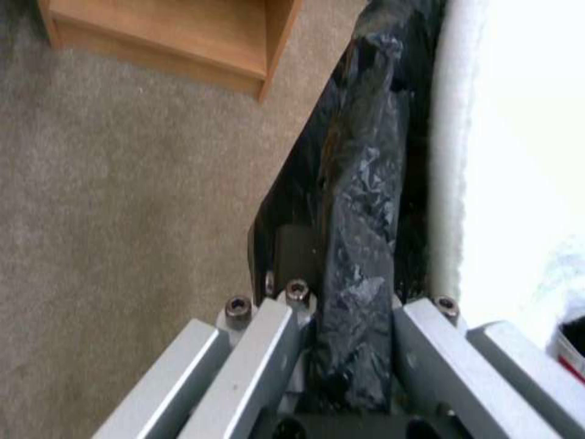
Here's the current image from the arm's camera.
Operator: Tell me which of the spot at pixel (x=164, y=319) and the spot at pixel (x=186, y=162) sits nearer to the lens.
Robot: the spot at pixel (x=164, y=319)
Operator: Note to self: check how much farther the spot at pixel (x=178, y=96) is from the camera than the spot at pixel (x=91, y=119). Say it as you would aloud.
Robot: three inches
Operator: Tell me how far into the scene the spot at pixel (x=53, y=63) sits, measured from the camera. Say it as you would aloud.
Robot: twenty inches
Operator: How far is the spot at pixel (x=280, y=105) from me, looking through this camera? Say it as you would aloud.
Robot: twenty-seven inches
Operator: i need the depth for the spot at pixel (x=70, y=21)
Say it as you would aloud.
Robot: nineteen inches
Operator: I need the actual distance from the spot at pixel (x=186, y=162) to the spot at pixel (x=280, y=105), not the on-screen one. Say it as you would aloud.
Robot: ten inches
